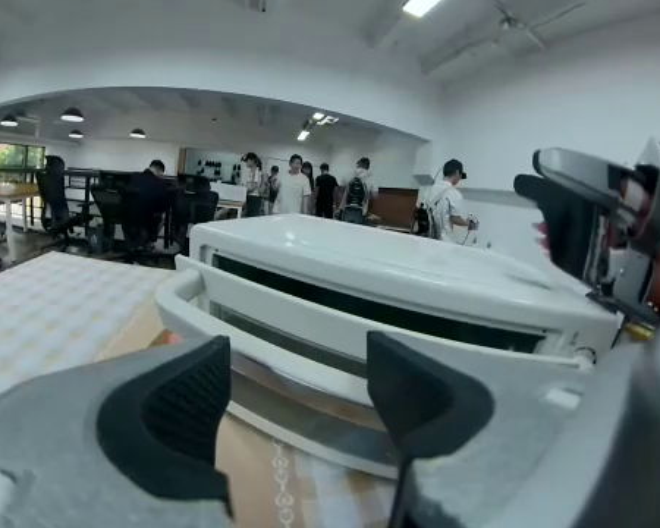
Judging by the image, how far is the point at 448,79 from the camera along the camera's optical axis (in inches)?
96.97

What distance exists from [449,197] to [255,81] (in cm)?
246.9

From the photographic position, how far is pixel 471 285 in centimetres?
15.8

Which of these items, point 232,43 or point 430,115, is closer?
point 232,43

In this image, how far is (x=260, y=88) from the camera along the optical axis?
6.566ft

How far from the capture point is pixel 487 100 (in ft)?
6.624

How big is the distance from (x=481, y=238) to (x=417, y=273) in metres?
3.005

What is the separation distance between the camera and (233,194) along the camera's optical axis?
9.790ft

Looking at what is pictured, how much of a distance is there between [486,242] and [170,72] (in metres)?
4.336

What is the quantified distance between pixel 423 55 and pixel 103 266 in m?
4.030

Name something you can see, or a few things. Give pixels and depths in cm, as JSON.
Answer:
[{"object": "handle bar", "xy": [292, 365], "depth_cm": 11.1}]

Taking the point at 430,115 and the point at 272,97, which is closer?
the point at 272,97

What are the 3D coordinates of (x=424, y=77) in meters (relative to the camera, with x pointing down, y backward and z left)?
(-2.677, -2.483, -1.498)

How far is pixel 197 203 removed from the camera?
1.767 m

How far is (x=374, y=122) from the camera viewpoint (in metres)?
2.557

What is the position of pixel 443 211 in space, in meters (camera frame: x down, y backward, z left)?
(-0.447, -1.894, -1.043)

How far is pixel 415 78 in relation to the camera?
2462 millimetres

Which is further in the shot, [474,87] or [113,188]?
[474,87]
